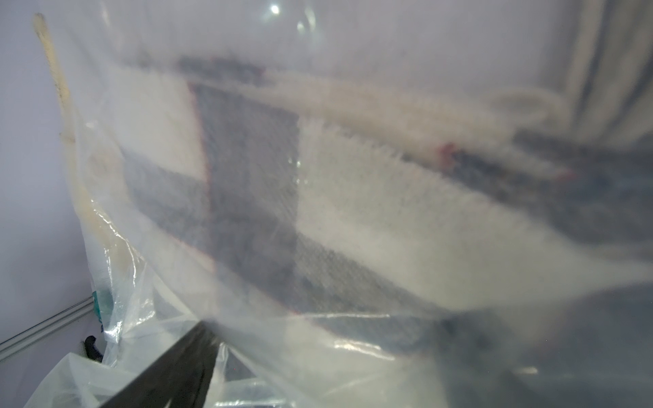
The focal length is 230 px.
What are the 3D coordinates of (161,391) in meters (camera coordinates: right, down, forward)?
(-0.046, 0.050, 0.065)

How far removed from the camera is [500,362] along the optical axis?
0.221ft

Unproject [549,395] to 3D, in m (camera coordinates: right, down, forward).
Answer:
(0.065, 0.052, 0.066)

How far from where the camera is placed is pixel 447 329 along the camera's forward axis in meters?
0.085

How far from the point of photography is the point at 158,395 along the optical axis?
6.3 cm

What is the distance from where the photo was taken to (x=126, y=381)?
0.858 feet

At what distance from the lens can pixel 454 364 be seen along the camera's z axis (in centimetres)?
8.3

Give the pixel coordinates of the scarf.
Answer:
[353, 198]

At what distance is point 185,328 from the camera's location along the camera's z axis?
0.184m

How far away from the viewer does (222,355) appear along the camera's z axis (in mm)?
118

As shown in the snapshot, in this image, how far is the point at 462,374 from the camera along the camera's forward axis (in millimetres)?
81
